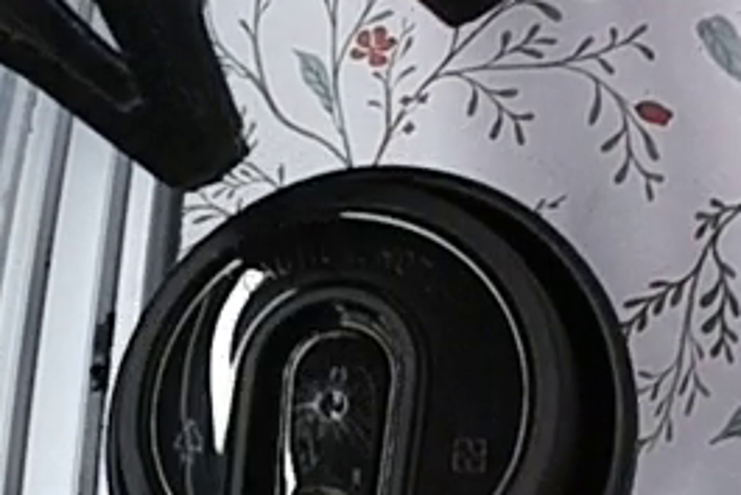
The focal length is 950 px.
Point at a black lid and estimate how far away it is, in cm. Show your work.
Location: (373, 423)
Edge pixels: (112, 417), (634, 448)
Apparent size = √((634 - 112)² + (448 - 417)²) = 523 px
True size ≈ 8.1 cm
Distance = focal length × true size / apparent size = 950 × 8.1 / 523 = 14.7 cm
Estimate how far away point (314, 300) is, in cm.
14.5
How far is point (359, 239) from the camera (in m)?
0.148
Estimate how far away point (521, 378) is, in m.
0.131
